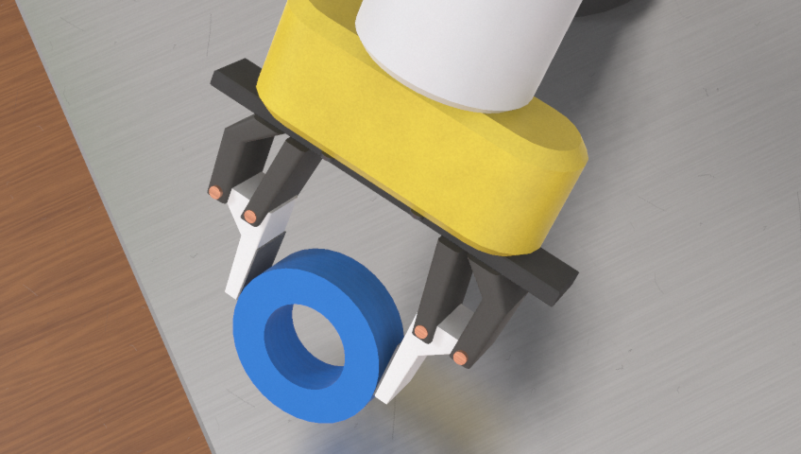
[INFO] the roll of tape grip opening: 5.5 cm
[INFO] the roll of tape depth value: 45.2 cm
